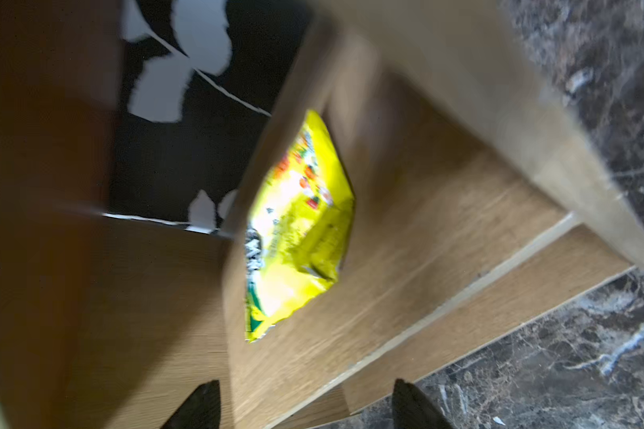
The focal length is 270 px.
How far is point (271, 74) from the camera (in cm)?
35.0
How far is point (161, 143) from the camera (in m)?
0.34
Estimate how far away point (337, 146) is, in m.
0.19
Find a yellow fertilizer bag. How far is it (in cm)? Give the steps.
Pixel: (302, 211)
Opposite edges: (275, 323), (323, 122)
Apparent span = sqrt((323 - 275)**2 + (323 - 122)**2) = 207 px
True span ~ 14.1 cm
Distance from the camera = focal length * true span / apparent span = 270 * 14.1 / 207 = 18.4 cm
